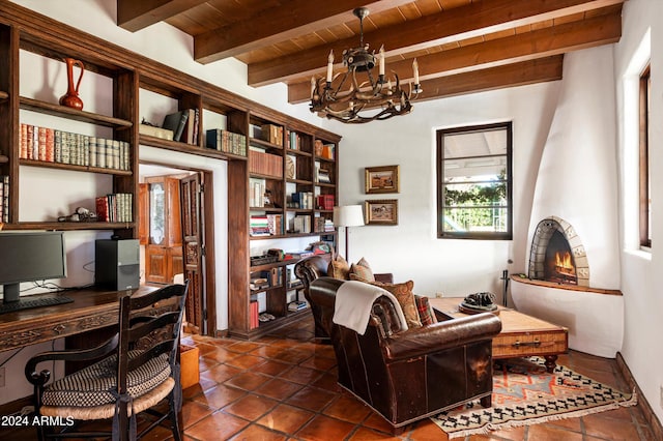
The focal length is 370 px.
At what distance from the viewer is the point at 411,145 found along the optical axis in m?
5.42

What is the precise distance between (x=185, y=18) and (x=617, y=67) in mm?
3934

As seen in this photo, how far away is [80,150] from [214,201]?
1709 mm

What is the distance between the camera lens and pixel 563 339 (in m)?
3.13

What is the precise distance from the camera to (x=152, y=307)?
2.63 m

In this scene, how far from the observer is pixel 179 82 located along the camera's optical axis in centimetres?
342

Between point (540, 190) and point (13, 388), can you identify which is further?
point (540, 190)

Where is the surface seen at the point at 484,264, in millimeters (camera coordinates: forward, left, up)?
(4918, -2012, -580)

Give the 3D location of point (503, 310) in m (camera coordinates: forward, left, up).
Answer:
(3.75, -1.73, -0.90)

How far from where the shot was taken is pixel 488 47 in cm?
386

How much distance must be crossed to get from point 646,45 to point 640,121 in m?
0.70

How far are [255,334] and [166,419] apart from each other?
1850 millimetres

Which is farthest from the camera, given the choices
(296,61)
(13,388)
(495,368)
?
(296,61)

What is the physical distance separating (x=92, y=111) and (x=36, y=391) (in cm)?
207

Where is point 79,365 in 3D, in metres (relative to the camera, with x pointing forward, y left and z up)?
(2.71, 1.83, -1.06)

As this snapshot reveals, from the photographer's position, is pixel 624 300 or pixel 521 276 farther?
pixel 521 276

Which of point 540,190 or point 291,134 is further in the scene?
point 291,134

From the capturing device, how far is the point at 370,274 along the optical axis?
3.57m

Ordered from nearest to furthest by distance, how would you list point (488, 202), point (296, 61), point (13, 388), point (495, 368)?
point (13, 388) → point (495, 368) → point (296, 61) → point (488, 202)

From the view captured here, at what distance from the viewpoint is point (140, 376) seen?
200 centimetres

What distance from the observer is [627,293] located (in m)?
3.27

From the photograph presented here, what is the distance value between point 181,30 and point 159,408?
3255 mm

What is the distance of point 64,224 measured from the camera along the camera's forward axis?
256 centimetres
